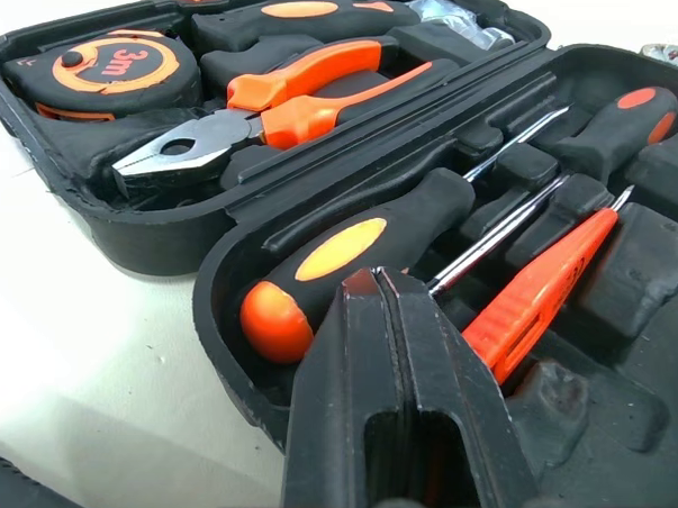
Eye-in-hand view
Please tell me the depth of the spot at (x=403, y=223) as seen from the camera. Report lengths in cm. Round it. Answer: 12 cm
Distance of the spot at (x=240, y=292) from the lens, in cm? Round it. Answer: 11 cm
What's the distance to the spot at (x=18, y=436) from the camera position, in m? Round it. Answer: 0.11 m
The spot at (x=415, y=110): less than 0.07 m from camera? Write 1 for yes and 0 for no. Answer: 0
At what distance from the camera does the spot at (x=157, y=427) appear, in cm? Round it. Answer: 11 cm
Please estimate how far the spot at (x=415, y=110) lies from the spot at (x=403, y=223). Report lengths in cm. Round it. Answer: 6 cm
